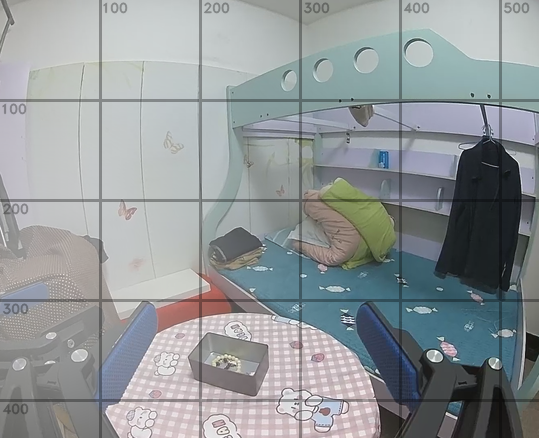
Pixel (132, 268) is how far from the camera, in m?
I'd say 1.42 meters.
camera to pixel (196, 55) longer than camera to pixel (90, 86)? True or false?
True.
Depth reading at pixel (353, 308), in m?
The depth is 1.11 meters.
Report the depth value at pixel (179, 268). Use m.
Somewhere near 1.64 meters.
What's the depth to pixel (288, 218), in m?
I'd say 2.19 meters.
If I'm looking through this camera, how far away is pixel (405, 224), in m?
It's 1.71 meters away.
